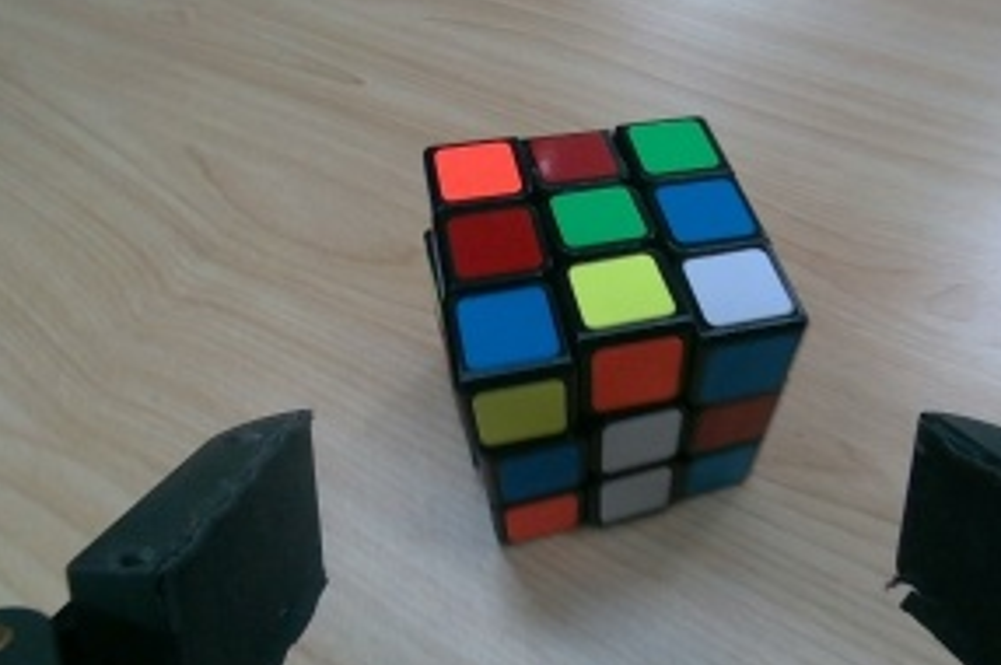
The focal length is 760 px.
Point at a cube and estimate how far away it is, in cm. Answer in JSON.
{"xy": [603, 320], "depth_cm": 11.7}
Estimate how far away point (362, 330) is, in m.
0.20
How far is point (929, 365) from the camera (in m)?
0.18
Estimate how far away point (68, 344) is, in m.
0.20
